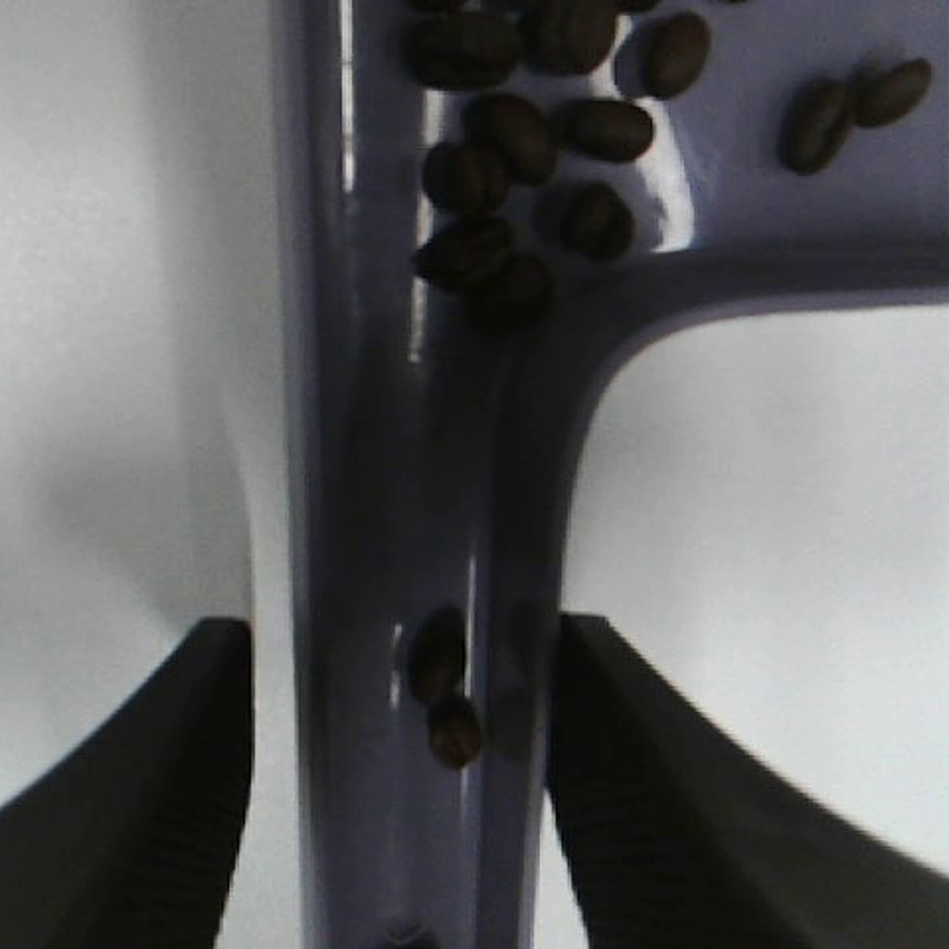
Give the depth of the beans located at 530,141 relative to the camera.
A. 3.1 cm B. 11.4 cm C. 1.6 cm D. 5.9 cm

B

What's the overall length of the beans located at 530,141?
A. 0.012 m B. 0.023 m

A

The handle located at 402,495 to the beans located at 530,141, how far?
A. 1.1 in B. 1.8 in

B

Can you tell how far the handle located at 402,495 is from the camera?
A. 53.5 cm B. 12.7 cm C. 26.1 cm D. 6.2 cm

B

